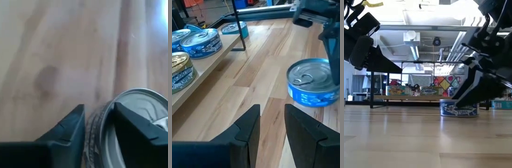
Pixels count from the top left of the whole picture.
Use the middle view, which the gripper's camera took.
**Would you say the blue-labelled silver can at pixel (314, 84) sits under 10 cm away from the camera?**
no

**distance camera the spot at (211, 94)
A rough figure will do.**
Around 30 cm.

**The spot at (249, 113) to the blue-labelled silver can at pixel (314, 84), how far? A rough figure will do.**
roughly 15 cm

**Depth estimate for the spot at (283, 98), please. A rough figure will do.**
Looks like 25 cm.

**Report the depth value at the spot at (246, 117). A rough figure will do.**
Around 8 cm.

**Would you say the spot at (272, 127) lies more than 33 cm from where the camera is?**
no

